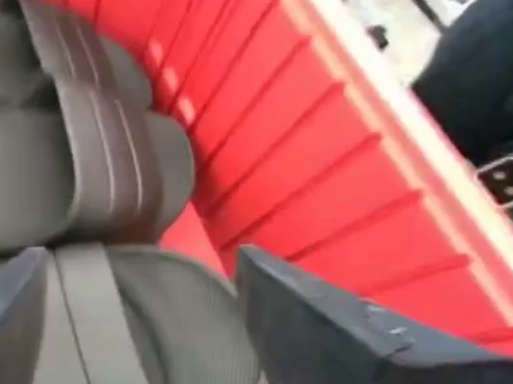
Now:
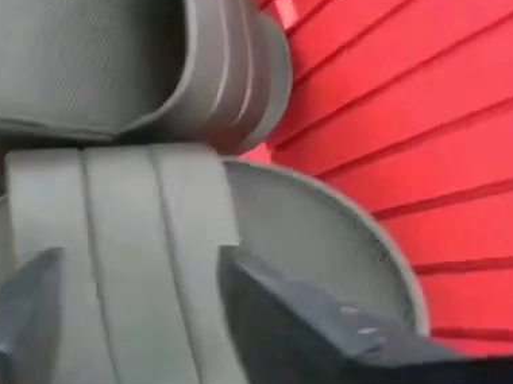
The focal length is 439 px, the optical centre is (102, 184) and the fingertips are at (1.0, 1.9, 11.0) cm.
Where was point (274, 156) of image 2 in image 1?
[204, 223]
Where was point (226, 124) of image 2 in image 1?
[129, 217]
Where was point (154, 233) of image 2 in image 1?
[62, 322]
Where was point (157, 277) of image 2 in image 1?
[67, 356]
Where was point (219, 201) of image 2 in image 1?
[108, 291]
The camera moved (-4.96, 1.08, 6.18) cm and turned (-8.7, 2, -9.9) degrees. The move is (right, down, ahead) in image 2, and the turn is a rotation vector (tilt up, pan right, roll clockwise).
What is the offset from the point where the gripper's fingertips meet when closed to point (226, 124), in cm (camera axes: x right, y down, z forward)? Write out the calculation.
Match in image 1: (129, 217)
Lens distortion: small
Corrected for the turn = (129, 217) rotated by (8.7, -2, 9.9) degrees = (113, 153)
Parallax in x = 113 - 226 = -113 px
Pixels from centre = 113 - 102 = 11 px
Depth = (focal length × move right - pixels from centre × move ahead) / parallax = (439 × (-4.96) - 11 × 6.18) / (-113) = (-2177.44 - 67.98) / (-113) = -2245.42 / (-113) = 19.9 cm
Right of the camera = (x - centre x) × depth / focal length = (226 - 102) × 19.9 / 439 = 5.6 cm
Down from the camera = (y - centre y) × depth / focal length = (124 - 184) × 19.9 / 439 = -2.7 cm
Offset = (right, down, depth) - fingertips = (5.6, -2.7, 19.9) - (1.0, 1.9, 11.0) = (4.6, -4.6, 8.9) cm
Between the fingers? no
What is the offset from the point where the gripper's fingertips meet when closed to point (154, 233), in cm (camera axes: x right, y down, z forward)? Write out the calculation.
Match in image 1: (62, 322)
Lens distortion: small
Corrected for the turn = (62, 322) rotated by (8.7, -2, 9.9) degrees = (31, 242)
Parallax in x = 31 - 154 = -123 px
Pixels from centre = 31 - 102 = -71 px
Depth = (focal length × move right - pixels from centre × move ahead) / parallax = (439 × (-4.96) - (-71) × 6.18) / (-123) = (-2177.44 - (-438.78)) / (-123) = -1738.66 / (-123) = 14.1 cm
Right of the camera = (x - centre x) × depth / focal length = (154 - 102) × 14.1 / 439 = 1.7 cm
Down from the camera = (y - centre y) × depth / focal length = (233 - 184) × 14.1 / 439 = 1.6 cm
Offset = (right, down, depth) - fingertips = (1.7, 1.6, 14.1) - (1.0, 1.9, 11.0) = (0.7, -0.3, 3.1) cm
Between the fingers? no
